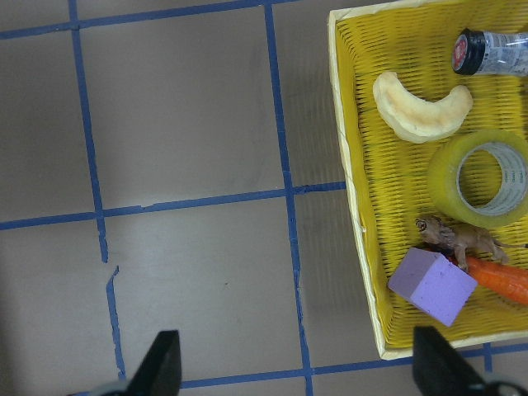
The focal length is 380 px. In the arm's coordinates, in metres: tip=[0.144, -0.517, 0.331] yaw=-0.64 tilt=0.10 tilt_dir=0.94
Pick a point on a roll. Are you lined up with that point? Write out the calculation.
Roll: at (506, 208)
Going straight down, the gripper lands at: (278, 244)
Gap right in the image ≈ 0.263 m
Gap up in the image ≈ 0.041 m
Image right, in the arm's axes = (cos(yaw), sin(yaw)) = (cos(-0.64), sin(-0.64)) = (0.802, -0.597)
Image up, in the arm's axes = (-sin(yaw), cos(yaw)) = (0.597, 0.802)
Move = gap right * image right + gap up * image up = 0.263 * (0.802, -0.597) + 0.041 * (0.597, 0.802) = (0.235, -0.124) m
Target = tip + move = (0.144, -0.517) + (0.235, -0.124) = (0.379, -0.641) m
Distance to move = sqrt(0.235^2 + (-0.124)^2) = 0.266 m
Lined up (within 0.02 m)? 0.266 >= 0.02, so no
